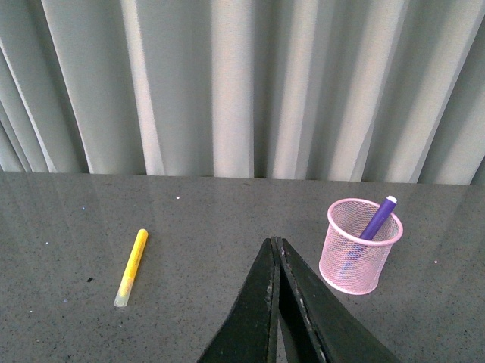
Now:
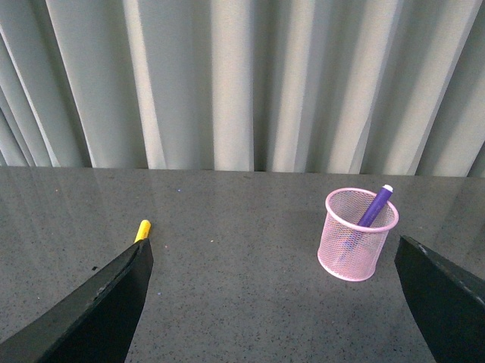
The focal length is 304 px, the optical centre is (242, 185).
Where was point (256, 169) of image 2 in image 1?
[256, 176]
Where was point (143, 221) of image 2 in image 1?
[140, 231]
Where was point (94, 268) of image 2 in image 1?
[89, 280]
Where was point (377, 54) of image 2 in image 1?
[379, 61]
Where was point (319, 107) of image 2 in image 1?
[320, 113]
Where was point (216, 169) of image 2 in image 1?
[215, 175]
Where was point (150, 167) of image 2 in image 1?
[148, 173]
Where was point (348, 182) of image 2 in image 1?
[350, 190]
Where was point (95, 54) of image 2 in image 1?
[93, 59]
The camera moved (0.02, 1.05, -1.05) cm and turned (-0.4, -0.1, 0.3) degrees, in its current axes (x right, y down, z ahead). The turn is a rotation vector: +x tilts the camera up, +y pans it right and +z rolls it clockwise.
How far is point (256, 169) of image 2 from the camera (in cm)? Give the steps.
In image 1: (256, 176)
Lens distortion: small
Corrected for the turn = (256, 176) rotated by (0.4, 0.1, -0.3) degrees = (256, 174)
Disparity in y = 174 − 169 = 5 px, too small to triangulate
Estimated depth ≈ 70.8 cm
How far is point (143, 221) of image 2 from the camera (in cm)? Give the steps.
In image 1: (140, 231)
Lens distortion: small
Corrected for the turn = (140, 231) rotated by (0.4, 0.1, -0.3) degrees = (141, 229)
Disparity in y = 229 − 221 = 8 px, too small to triangulate
Estimated depth ≈ 48.3 cm
